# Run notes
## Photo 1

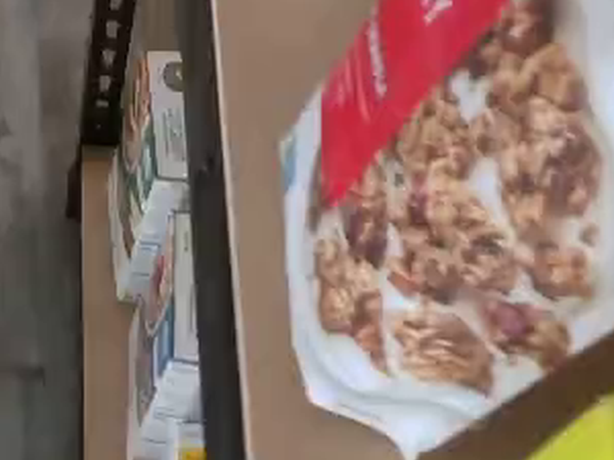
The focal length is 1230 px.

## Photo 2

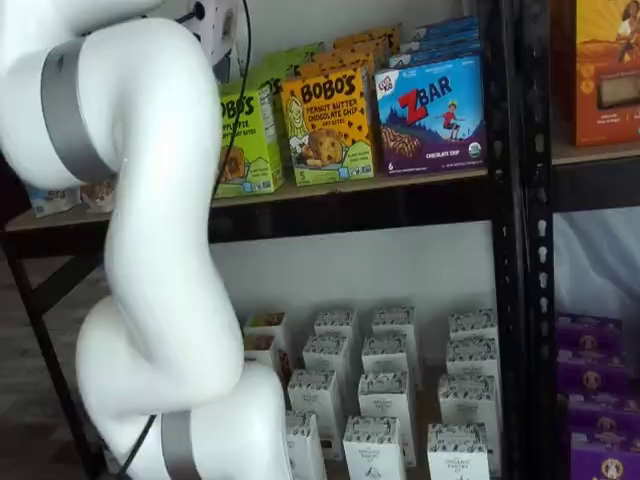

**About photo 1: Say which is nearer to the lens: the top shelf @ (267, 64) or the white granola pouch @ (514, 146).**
white granola pouch

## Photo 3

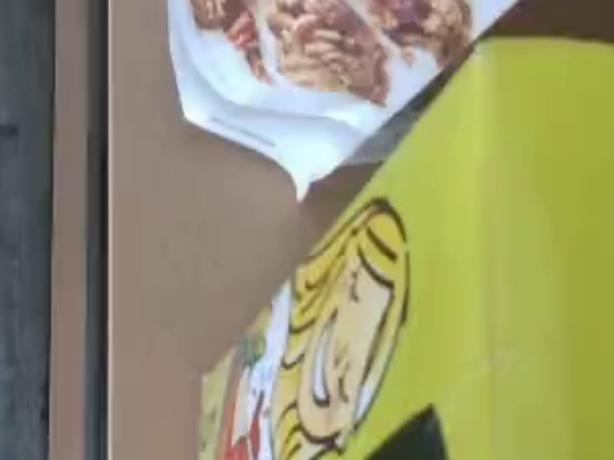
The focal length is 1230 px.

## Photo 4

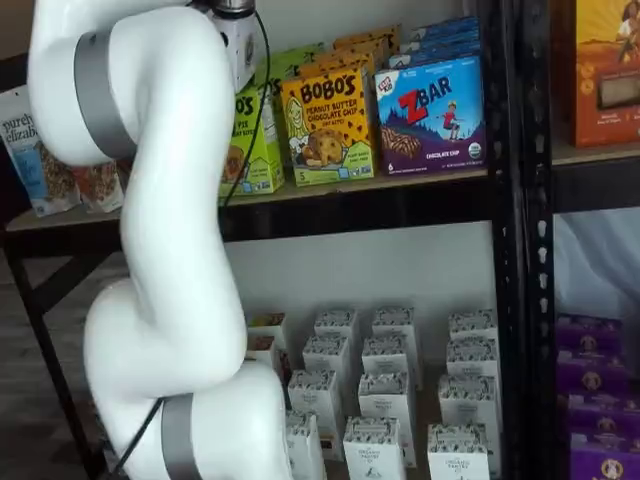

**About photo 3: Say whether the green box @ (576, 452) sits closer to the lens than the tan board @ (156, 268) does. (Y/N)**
Y

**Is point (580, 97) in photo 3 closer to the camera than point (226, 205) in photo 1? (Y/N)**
Y

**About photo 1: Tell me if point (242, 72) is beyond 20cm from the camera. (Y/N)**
Y

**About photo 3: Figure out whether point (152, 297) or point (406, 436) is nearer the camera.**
point (406, 436)

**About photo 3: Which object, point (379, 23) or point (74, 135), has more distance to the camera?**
point (74, 135)

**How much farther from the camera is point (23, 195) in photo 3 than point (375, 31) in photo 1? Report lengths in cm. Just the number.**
71.8

